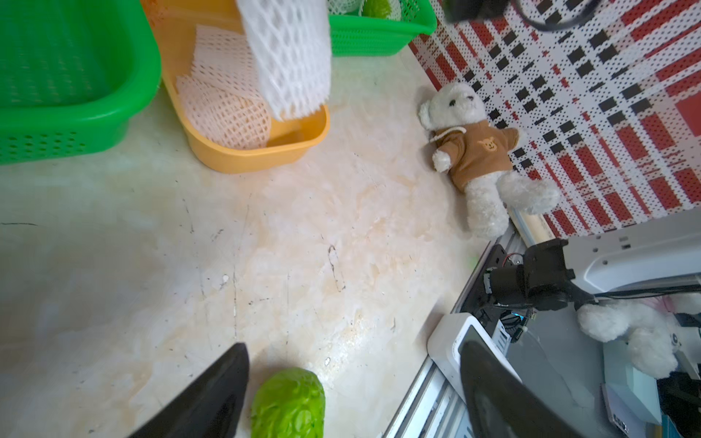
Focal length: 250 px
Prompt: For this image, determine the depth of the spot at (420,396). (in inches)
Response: 12.9 in, roughly.

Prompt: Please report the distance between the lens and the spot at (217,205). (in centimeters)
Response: It's roughly 27.5 cm from the lens.

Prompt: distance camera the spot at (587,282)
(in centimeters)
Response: Looks like 32.2 cm.

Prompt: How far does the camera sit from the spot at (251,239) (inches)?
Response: About 11.1 in.

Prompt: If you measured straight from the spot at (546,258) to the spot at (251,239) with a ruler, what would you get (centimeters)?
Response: I get 42.0 cm.

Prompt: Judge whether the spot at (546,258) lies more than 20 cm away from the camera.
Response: yep

